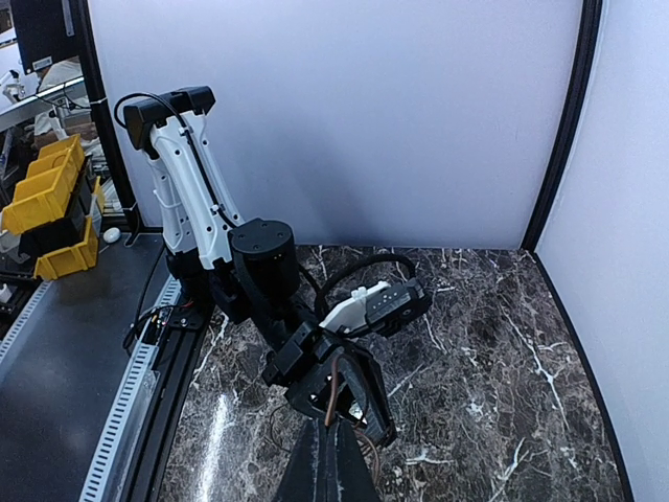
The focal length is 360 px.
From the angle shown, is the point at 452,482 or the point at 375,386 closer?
the point at 375,386

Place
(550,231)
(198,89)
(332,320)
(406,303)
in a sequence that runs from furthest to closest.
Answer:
(550,231)
(198,89)
(332,320)
(406,303)

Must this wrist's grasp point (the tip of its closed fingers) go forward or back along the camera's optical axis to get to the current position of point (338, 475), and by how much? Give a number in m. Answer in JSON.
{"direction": "back", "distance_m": 0.027}

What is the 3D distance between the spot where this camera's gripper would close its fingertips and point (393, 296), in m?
0.201

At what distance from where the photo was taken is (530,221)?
2.609ft

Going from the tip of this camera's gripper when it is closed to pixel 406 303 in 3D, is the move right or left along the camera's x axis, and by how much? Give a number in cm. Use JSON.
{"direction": "right", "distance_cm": 6.5}

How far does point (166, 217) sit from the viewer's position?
51.3 cm

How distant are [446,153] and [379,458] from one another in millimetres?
589

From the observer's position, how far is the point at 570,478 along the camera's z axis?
37.5cm

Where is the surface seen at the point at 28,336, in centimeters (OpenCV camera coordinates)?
(-63.8, 18.2, 57.5)

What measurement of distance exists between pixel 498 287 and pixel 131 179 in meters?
0.875

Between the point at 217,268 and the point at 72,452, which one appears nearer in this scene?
the point at 217,268

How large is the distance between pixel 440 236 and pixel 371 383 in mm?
625

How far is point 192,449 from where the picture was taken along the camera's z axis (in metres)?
0.447

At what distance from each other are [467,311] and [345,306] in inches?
17.22

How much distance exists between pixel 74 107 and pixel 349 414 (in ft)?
3.280

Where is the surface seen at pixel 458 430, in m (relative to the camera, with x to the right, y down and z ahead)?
(0.200, 0.267, 0.466)

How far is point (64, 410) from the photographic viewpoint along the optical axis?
46.4 centimetres

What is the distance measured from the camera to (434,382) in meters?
0.534

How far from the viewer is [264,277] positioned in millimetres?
322

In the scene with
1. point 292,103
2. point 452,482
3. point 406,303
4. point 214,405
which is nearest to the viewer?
point 406,303

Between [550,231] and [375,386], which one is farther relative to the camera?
[550,231]

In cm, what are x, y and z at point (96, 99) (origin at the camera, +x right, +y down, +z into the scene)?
(-49.4, -32.9, 62.1)

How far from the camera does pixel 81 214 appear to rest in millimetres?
728

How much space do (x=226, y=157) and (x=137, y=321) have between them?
1.259ft

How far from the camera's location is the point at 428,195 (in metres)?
0.769

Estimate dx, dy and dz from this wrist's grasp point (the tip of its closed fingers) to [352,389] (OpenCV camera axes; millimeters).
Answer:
(21, 54, 169)
